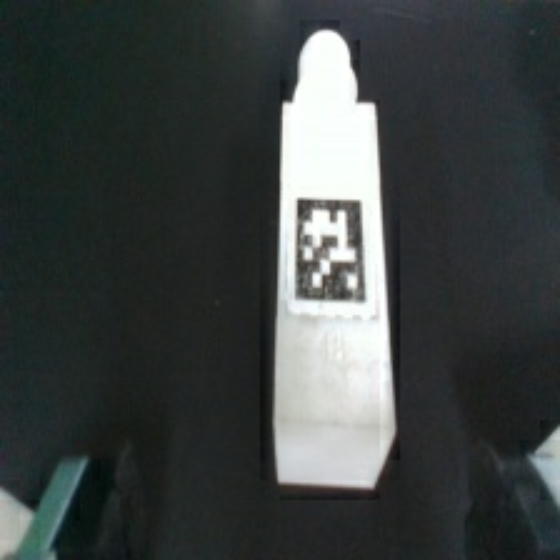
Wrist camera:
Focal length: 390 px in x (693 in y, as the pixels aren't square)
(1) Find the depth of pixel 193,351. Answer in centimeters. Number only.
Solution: 13.7
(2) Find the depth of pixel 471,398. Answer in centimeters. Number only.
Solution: 13.0
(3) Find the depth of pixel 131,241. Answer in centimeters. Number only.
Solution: 15.1
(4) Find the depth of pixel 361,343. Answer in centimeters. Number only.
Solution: 10.5
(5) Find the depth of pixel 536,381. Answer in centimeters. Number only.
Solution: 13.1
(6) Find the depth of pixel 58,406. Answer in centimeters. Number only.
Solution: 13.3
